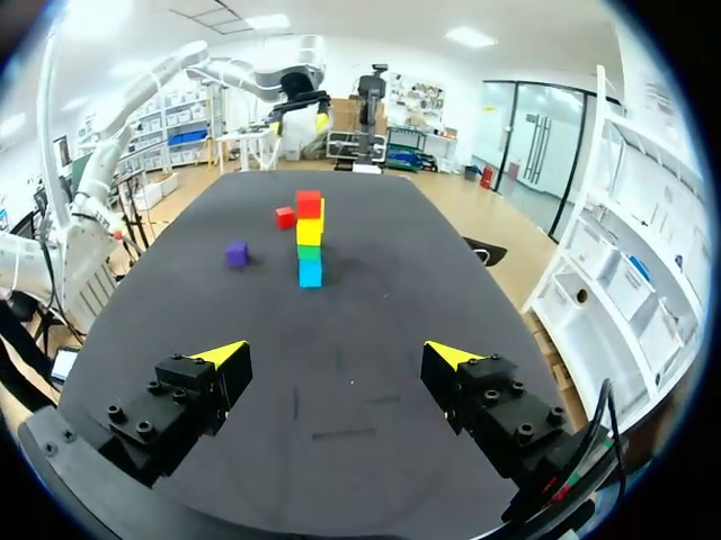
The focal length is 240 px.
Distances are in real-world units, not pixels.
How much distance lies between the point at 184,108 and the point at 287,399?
5199 millimetres

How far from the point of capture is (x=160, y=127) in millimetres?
3168

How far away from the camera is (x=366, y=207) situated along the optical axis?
56.9 centimetres

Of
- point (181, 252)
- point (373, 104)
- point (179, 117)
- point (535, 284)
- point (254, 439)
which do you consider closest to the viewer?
point (254, 439)

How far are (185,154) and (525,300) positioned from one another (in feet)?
18.342

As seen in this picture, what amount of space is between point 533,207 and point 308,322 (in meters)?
4.446

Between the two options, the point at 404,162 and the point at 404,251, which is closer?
the point at 404,251

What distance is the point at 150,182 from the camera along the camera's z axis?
7.953 ft

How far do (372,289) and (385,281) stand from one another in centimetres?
3.0

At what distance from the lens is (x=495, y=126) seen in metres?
3.689

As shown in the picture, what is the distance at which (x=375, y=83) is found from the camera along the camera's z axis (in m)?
2.186

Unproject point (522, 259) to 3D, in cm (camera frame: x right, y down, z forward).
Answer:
(187.4, -2.7, 201.4)

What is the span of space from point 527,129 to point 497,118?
0.929 m

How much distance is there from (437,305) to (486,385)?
0.277m

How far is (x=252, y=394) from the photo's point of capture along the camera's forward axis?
0.198 metres

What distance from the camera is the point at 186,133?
131.48 inches

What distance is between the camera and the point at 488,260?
0.912 meters

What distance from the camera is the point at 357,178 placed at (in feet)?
2.515

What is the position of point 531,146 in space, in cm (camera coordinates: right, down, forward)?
(333.3, -206.7, 290.5)

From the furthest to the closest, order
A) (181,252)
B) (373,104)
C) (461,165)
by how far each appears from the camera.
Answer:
1. (461,165)
2. (373,104)
3. (181,252)

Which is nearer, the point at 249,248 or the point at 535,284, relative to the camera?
the point at 249,248

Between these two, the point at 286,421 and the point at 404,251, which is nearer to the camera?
the point at 286,421

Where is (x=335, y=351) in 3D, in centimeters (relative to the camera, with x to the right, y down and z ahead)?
(-1.1, 10.0, 25.2)
